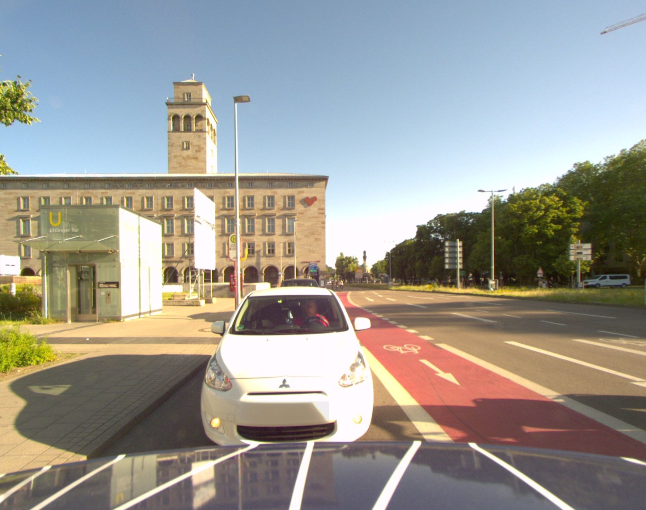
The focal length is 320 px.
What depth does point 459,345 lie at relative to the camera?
24.9 feet

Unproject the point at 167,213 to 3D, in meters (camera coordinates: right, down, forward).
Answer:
(-27.44, -7.12, 55.24)

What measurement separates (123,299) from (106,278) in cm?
94

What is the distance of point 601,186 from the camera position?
206 ft

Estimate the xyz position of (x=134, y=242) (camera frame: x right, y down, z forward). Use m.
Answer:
(-7.39, -0.48, 12.13)

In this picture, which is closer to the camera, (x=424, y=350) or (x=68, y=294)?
(x=424, y=350)

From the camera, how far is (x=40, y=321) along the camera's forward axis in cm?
1053

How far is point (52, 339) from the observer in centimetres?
824

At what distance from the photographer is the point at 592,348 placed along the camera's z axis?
6969 mm

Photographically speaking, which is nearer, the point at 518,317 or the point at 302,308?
the point at 302,308

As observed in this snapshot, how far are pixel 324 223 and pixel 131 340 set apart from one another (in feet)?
163

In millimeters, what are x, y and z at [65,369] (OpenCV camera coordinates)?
(-4781, 2126, 5481)

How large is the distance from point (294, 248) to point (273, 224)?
271 inches

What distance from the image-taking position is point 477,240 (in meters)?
71.9

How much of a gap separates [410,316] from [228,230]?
47.7 m

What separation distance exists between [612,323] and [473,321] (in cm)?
392

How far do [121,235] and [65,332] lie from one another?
12.2 ft

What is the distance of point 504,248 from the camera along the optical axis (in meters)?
53.8

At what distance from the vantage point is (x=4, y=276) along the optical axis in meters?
41.0

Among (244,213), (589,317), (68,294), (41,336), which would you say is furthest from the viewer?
(244,213)

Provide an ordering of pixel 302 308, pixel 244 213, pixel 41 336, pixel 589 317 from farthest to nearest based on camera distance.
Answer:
1. pixel 244 213
2. pixel 589 317
3. pixel 41 336
4. pixel 302 308

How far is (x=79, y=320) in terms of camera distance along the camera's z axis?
442 inches

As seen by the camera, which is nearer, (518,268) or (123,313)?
(123,313)
